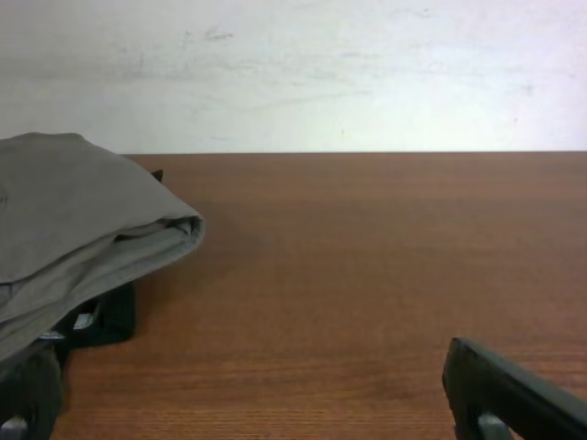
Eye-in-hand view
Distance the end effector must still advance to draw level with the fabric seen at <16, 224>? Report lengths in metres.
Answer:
0.202 metres
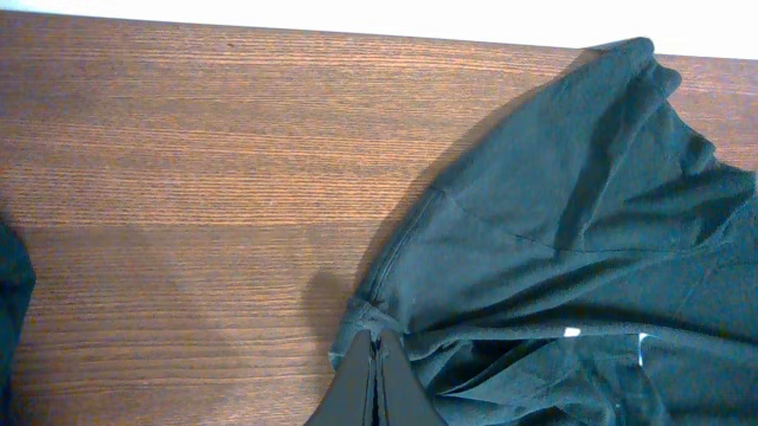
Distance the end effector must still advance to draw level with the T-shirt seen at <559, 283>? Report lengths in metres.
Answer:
0.170 metres
